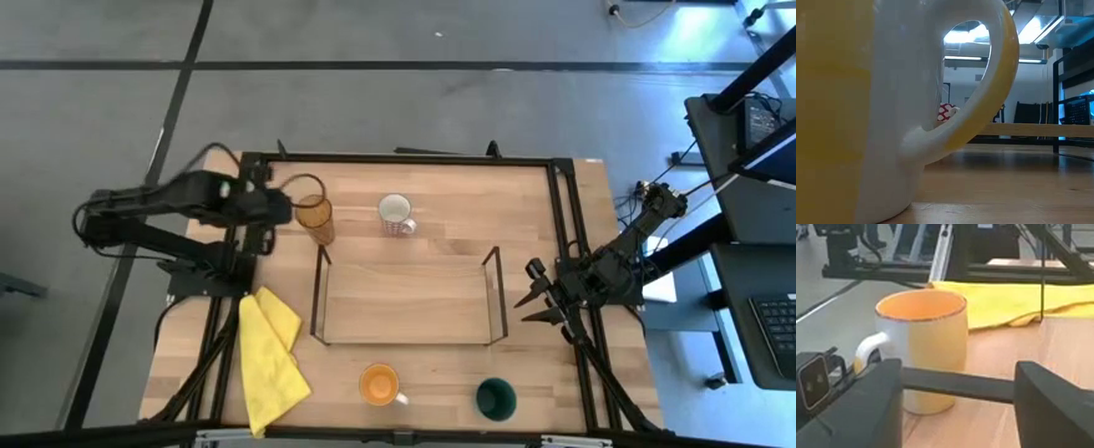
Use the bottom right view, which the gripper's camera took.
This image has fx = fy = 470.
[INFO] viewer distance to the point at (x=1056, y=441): 8.3 cm
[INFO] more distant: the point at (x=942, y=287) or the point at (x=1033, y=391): The point at (x=942, y=287)
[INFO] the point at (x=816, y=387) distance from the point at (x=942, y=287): 33.5 cm
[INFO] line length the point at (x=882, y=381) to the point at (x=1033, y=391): 3.0 cm
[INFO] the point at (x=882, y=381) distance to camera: 9.1 cm
